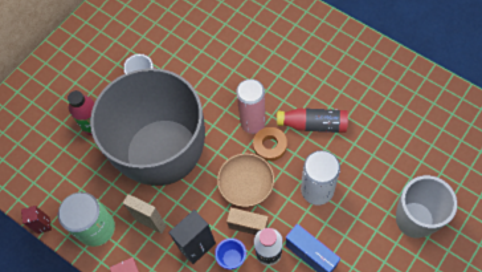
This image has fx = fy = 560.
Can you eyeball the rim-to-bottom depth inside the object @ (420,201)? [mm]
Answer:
Approximately 106mm.
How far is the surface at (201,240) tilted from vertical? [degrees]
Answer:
Approximately 0 deg.
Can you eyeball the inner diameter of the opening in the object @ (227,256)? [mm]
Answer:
Approximately 49mm.
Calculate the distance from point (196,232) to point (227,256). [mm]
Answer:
Approximately 131mm.
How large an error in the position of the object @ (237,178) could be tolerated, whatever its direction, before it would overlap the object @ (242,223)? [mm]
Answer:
Approximately 12mm.
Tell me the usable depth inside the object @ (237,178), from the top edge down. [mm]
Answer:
Approximately 32mm.
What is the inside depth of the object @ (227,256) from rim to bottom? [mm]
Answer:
Approximately 38mm.
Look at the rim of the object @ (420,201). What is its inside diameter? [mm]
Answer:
Approximately 86mm.
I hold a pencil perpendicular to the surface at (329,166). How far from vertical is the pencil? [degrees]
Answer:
Approximately 0 deg.
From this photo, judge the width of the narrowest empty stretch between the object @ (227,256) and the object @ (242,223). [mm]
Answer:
Approximately 29mm.
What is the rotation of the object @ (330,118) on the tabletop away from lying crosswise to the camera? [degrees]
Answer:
Approximately 5 deg.
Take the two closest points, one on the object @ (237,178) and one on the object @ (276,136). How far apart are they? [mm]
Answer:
Approximately 11mm.
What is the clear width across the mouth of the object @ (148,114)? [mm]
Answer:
Approximately 189mm.
